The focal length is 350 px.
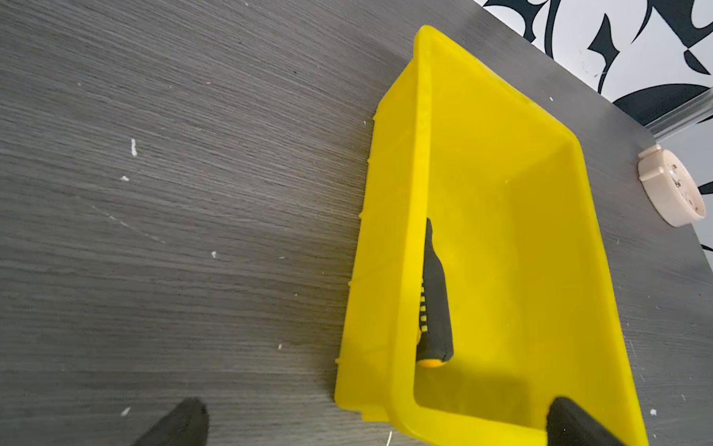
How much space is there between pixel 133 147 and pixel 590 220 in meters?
0.303

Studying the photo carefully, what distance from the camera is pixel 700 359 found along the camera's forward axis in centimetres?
45.4

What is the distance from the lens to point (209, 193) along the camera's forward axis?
0.662 ft

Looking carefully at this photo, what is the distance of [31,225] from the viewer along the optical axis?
157 millimetres

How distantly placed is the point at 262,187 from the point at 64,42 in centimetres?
12.3

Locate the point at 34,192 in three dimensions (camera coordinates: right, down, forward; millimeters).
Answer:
(-143, -12, 161)

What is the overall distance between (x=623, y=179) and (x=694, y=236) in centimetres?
24.7

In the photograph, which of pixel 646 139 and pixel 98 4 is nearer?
pixel 98 4

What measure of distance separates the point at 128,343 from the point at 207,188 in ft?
0.271

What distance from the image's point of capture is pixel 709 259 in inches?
25.27

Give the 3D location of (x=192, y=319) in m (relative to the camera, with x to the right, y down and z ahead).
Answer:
(-0.080, 0.044, 0.174)

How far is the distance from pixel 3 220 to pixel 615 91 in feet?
3.001

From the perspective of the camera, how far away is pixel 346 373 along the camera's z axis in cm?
18.3

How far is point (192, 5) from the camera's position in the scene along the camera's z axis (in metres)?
0.246

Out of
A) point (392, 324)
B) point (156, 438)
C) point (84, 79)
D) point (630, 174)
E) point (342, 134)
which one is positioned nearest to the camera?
point (156, 438)

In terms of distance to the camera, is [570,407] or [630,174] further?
[630,174]

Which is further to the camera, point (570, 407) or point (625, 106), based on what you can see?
point (625, 106)

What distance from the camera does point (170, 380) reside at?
16.1cm

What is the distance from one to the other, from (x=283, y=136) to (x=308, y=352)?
13.3 centimetres

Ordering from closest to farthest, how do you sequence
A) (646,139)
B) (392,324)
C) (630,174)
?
(392,324)
(630,174)
(646,139)

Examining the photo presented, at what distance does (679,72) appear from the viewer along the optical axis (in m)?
0.679

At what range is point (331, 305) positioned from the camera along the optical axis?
21.6cm

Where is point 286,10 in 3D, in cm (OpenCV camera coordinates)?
(-5.8, -16.4, 29.4)
